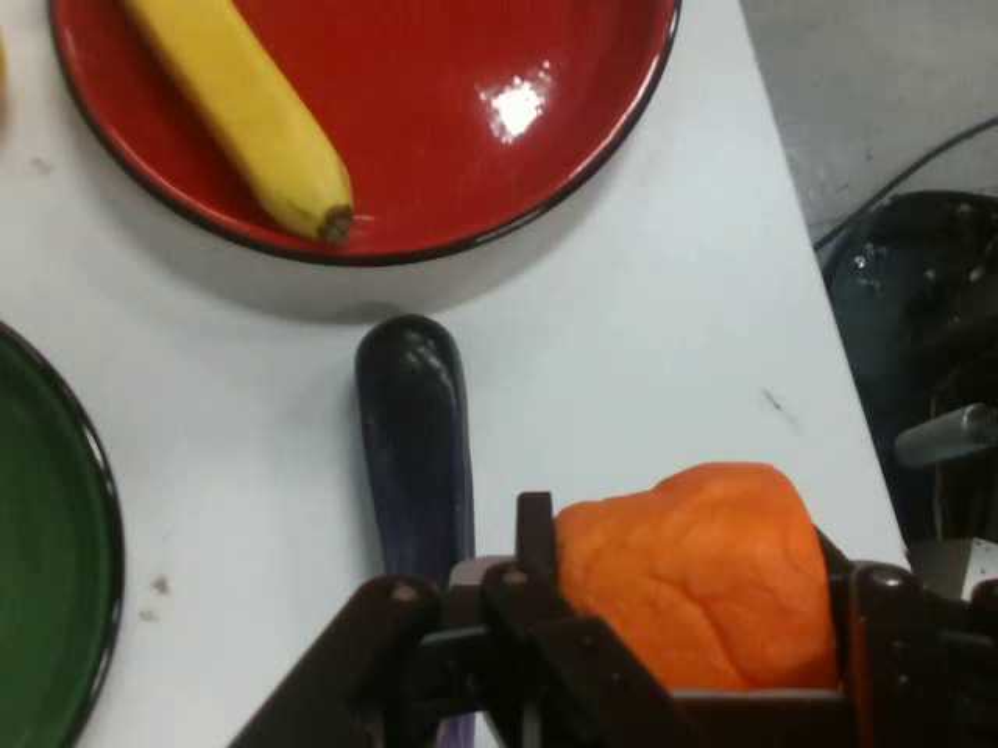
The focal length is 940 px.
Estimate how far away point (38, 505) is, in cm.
34.8
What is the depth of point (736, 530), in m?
0.15
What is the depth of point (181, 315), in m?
0.38
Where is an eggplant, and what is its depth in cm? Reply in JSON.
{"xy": [415, 444], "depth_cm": 33.3}
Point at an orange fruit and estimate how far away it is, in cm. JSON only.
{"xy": [697, 575], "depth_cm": 14.3}
